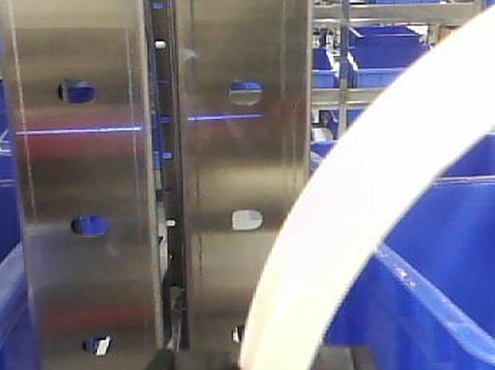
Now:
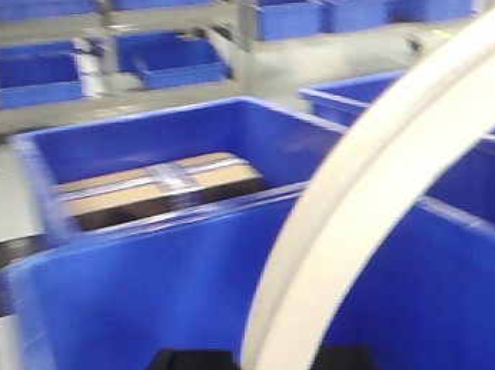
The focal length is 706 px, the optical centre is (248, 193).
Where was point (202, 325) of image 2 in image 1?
[449, 276]
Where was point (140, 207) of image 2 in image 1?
hidden
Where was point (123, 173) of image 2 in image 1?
hidden
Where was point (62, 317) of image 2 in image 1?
hidden
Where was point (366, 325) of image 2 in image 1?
out of view
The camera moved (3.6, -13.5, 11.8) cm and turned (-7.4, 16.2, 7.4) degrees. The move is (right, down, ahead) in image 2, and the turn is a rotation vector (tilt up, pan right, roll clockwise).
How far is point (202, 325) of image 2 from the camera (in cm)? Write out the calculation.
Same point in image 1: (449, 276)
Lens distortion: small
Corrected for the turn = (449, 276) rotated by (7.4, -16.2, -7.4) degrees = (247, 170)
Parallax in y = 170 - 325 = -155 px
Pixels from centre = 170 - 193 = -23 px
Depth = (focal length × move down - pixels from centre × move ahead) / parallax = (706 × (-13.5) - (-23) × 11.8) / (-155) = (-9531 - (-271.4)) / (-155) = -9259.6 / (-155) = 59.7 cm
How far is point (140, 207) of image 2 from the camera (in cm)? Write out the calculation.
Same point in image 1: hidden, so can't triangulate
Estimated depth ≈ 89.1 cm
